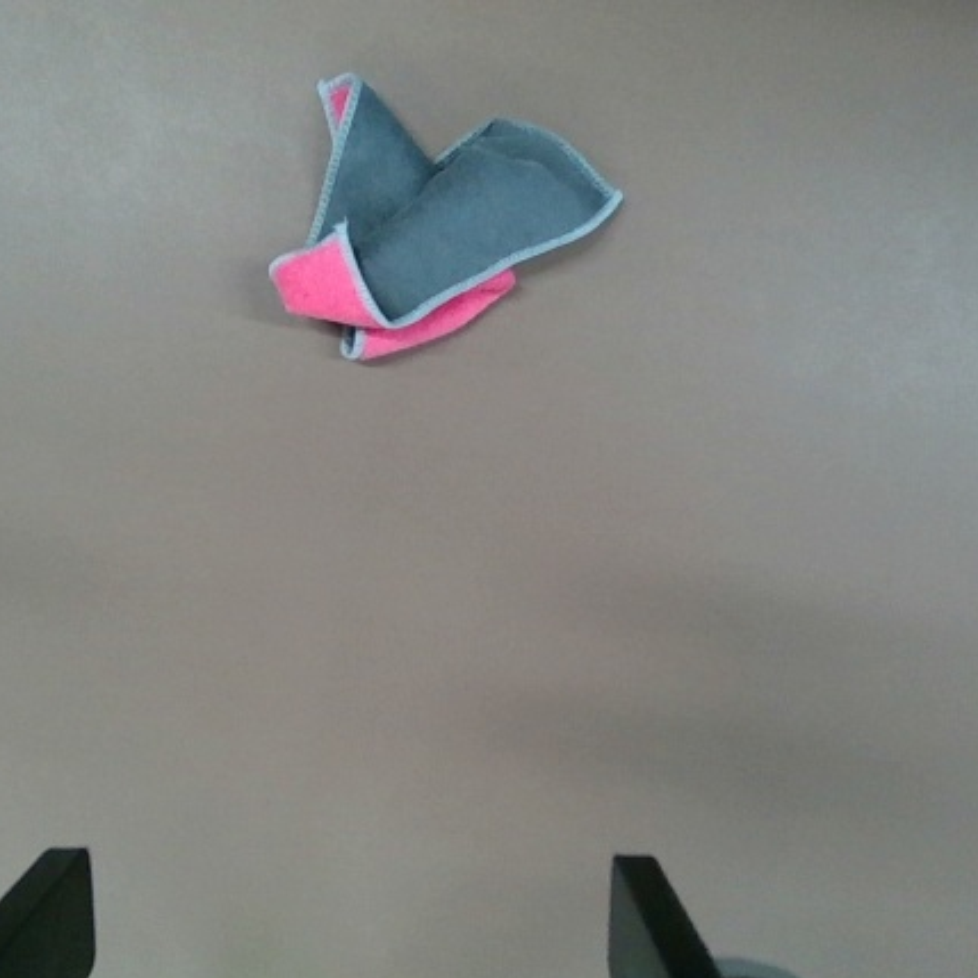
Input: left/right + up/down from the tool axis to the towel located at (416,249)
[A] right 1.3 centimetres, up 18.6 centimetres
[B] right 1.3 centimetres, down 18.6 centimetres
Output: [A] right 1.3 centimetres, up 18.6 centimetres
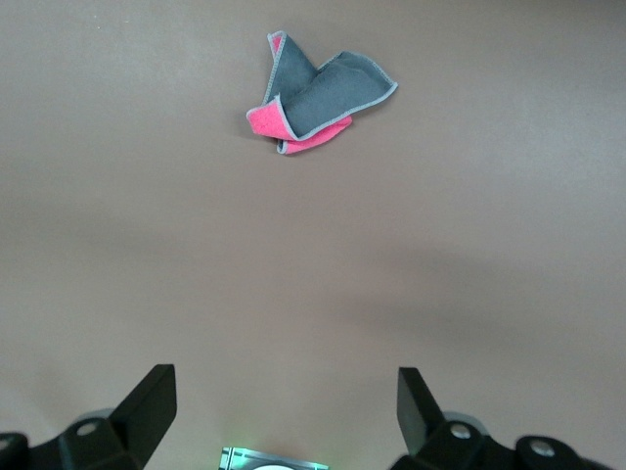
Input: left/right + up/down from the tool axis to the towel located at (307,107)
[A] right 0.4 centimetres, down 18.6 centimetres
[B] right 0.4 centimetres, up 18.6 centimetres
Output: [B] right 0.4 centimetres, up 18.6 centimetres
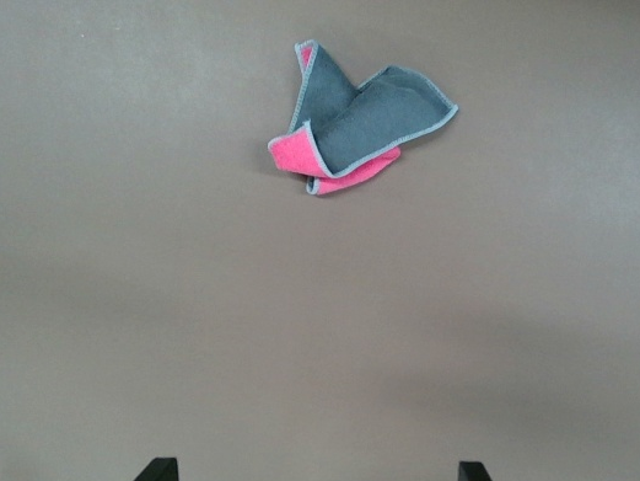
Input: left/right + up/down from the tool axis to the towel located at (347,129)
[A] right 0.6 centimetres, up 19.1 centimetres
[B] right 0.6 centimetres, down 19.1 centimetres
Output: [A] right 0.6 centimetres, up 19.1 centimetres
